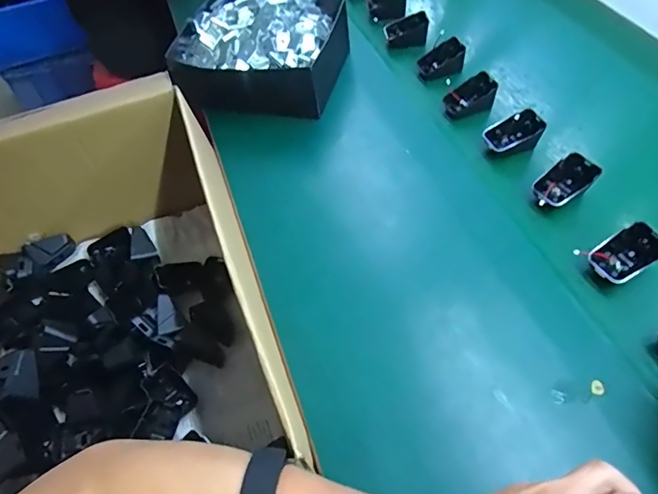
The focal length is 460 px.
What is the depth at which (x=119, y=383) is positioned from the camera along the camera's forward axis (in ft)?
1.87

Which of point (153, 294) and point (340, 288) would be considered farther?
point (153, 294)

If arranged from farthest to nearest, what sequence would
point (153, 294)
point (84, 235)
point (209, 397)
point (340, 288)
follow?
1. point (84, 235)
2. point (153, 294)
3. point (209, 397)
4. point (340, 288)

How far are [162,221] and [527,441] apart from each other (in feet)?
2.01

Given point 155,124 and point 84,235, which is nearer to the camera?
point 155,124

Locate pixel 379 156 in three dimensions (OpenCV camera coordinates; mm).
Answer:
(67, -121, 628)

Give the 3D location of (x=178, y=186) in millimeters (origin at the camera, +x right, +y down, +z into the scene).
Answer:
(-239, -94, 727)

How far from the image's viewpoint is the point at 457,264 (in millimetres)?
526

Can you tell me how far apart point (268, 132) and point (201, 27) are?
0.21 m

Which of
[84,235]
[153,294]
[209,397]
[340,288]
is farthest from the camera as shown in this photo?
[84,235]

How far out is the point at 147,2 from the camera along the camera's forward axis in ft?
4.72

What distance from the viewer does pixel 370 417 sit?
17.23 inches

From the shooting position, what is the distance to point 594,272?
1.631 ft

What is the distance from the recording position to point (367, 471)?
39.7cm

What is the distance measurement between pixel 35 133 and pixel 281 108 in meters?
0.32

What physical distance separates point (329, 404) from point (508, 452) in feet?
0.54

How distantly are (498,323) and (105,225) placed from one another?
0.60 m

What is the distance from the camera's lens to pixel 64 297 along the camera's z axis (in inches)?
25.15

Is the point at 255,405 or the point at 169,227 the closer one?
the point at 255,405

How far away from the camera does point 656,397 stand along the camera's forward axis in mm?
414

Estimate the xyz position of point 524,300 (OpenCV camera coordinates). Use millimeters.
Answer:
(206, 58, 491)

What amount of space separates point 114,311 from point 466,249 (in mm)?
475

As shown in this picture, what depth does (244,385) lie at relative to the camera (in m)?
0.60
